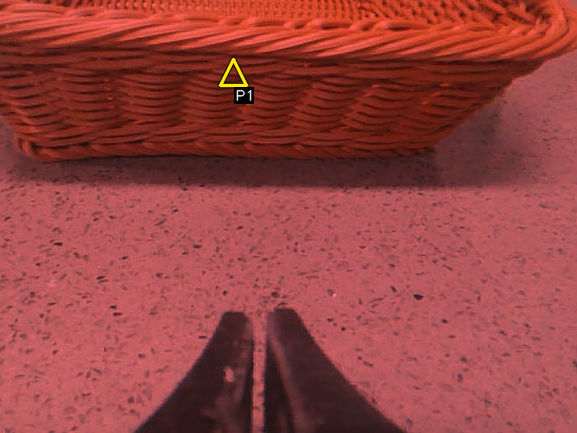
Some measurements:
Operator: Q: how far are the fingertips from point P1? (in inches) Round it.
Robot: 5 inches.
